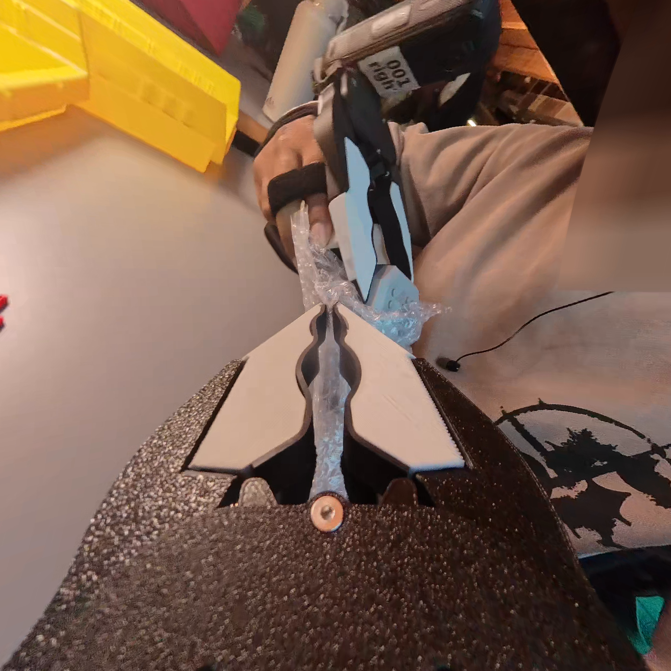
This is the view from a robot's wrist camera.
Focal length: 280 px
deeper of the grey table located at (109, 290) and the block located at (399, 295): The grey table
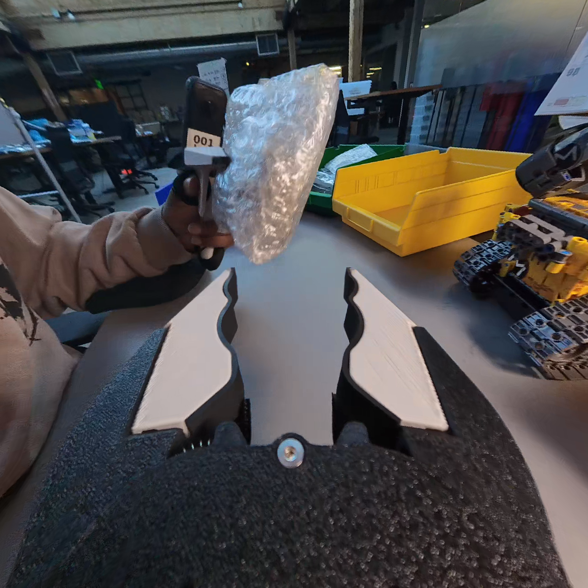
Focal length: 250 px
deeper of the surface at (149, 383) and the table located at (286, 318): The table located at (286, 318)
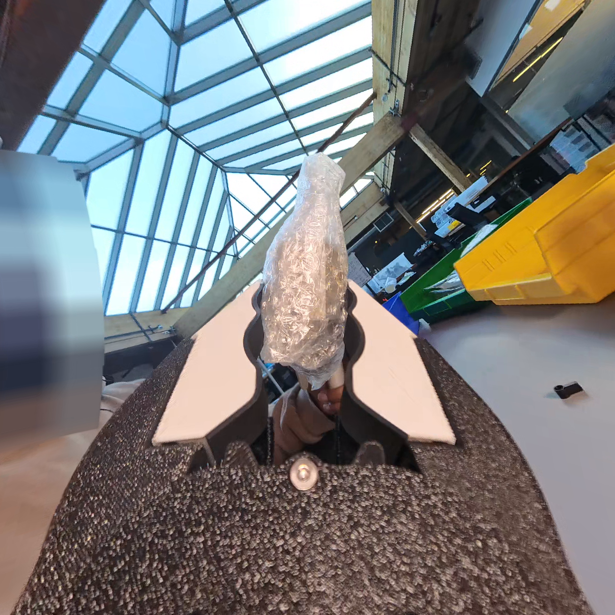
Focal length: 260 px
deeper of the surface at (522, 400) and the surface at (332, 478): The surface at (522, 400)
